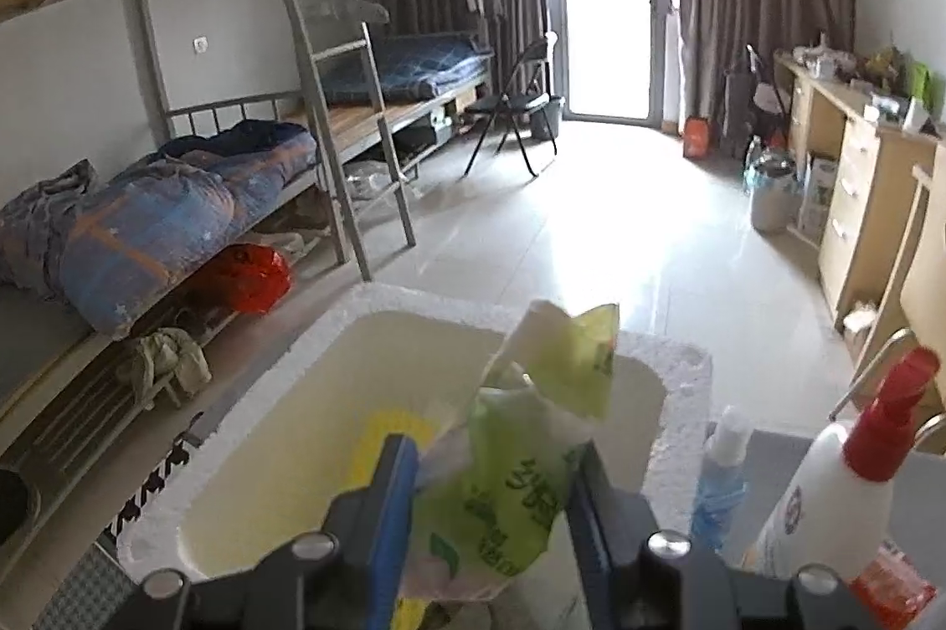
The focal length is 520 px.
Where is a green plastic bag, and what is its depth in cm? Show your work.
Pixel: (494, 482)
Endpoints: (455, 426), (572, 479)
Span in the image = sqrt((572 - 455)^2 + (479 - 426)^2) = 128 px
Real span ≈ 2.7 cm
Depth = focal length * real span / span in the image = 520 * 2.7 / 128 = 11.0 cm
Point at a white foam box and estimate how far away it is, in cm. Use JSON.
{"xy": [261, 482], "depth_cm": 19.0}
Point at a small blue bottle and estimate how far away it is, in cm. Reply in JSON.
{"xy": [722, 486], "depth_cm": 22.2}
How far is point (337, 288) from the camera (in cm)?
192.6
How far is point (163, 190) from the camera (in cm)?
110.6
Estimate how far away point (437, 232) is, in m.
2.271
